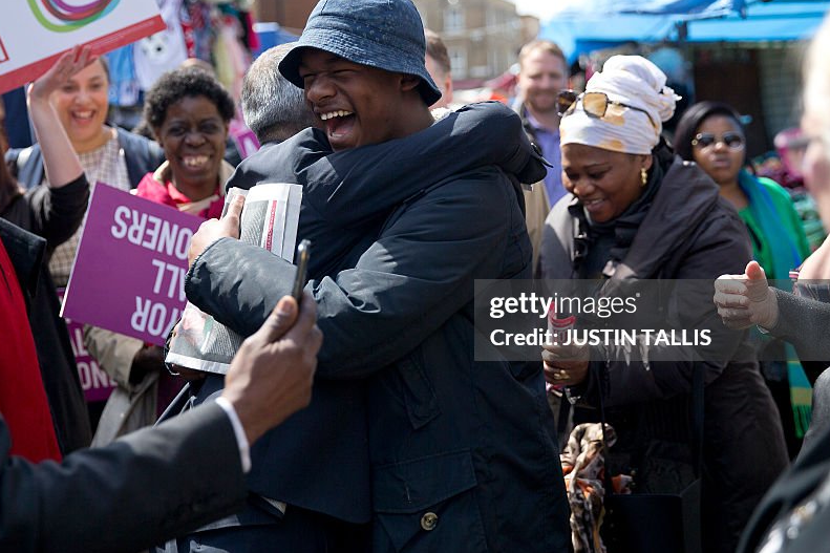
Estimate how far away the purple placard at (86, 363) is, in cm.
417.6
